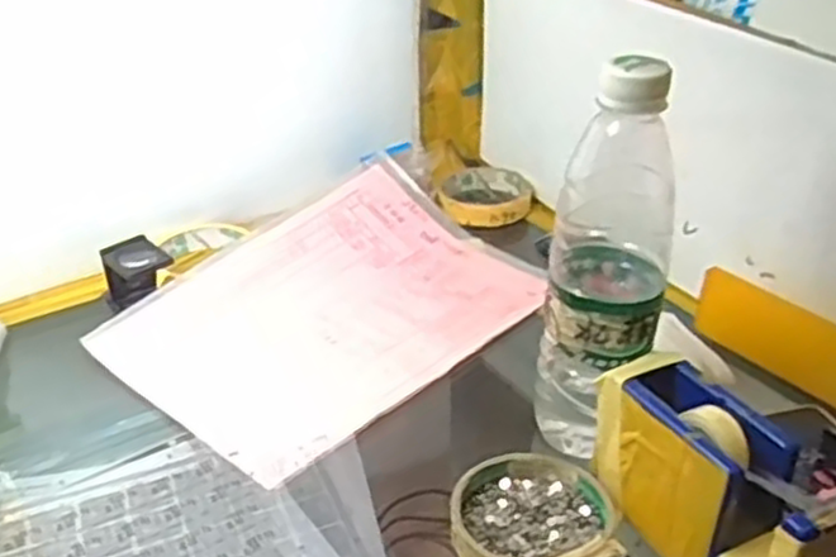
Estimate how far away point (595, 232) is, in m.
0.441
